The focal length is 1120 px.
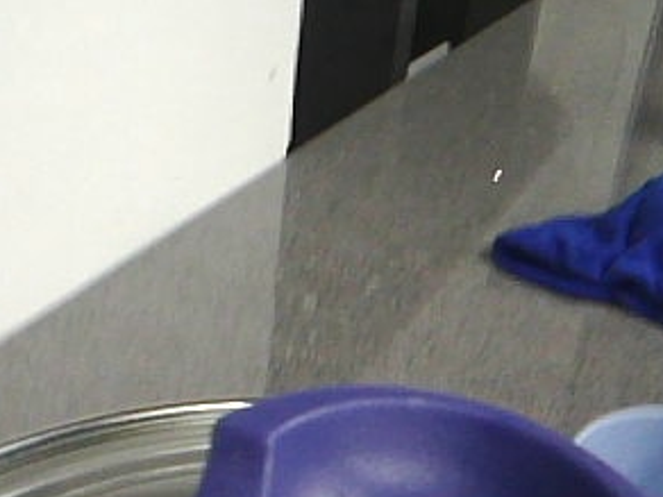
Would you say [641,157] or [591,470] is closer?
[591,470]

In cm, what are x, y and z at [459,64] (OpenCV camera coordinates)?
(12.1, -17.3, 105.7)

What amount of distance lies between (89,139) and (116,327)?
93mm

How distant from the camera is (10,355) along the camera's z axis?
0.528 meters

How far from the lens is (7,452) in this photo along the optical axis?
0.217 meters

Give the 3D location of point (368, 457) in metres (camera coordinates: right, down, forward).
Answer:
(0.004, 0.023, 0.124)

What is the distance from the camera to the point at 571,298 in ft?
2.129

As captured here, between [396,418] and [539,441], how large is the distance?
17 millimetres

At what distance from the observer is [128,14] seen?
0.569m

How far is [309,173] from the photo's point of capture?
0.776 meters

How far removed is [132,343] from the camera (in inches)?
21.72

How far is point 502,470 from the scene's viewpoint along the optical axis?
124 mm

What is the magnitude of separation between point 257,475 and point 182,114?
21.28 inches

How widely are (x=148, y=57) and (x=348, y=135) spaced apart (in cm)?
28.0

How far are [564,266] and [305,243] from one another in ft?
0.511

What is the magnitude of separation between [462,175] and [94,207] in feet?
1.004

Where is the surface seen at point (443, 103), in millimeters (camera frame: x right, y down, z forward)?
(95, -123, 946)

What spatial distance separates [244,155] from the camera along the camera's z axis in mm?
734

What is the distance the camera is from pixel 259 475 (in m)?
0.118
